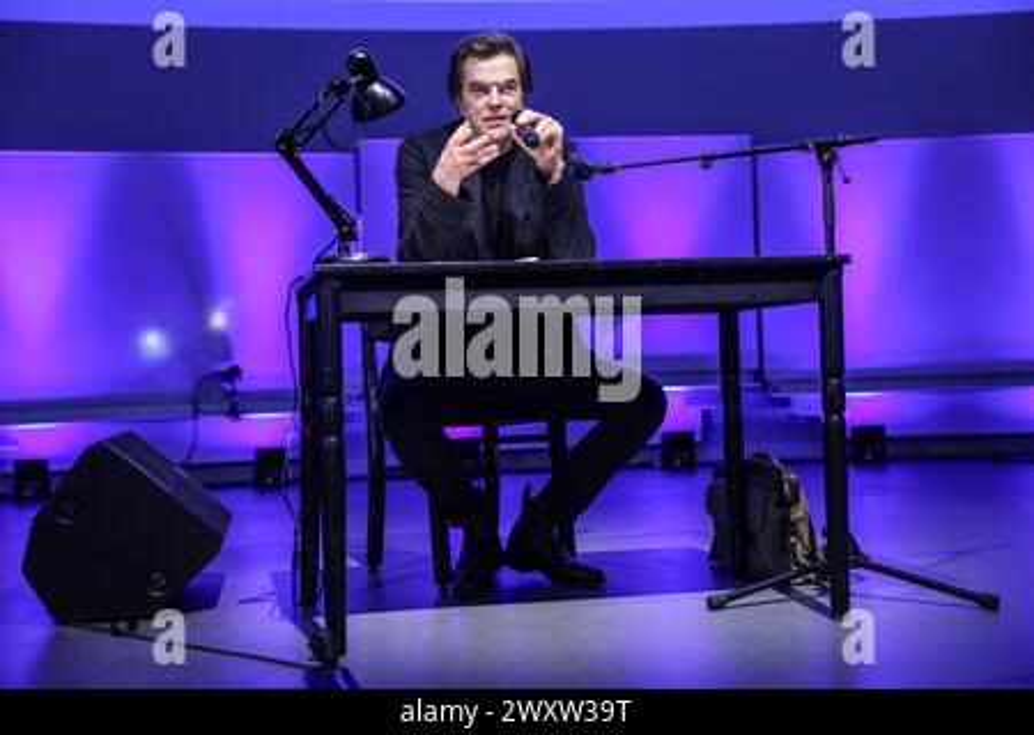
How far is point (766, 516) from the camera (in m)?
2.543
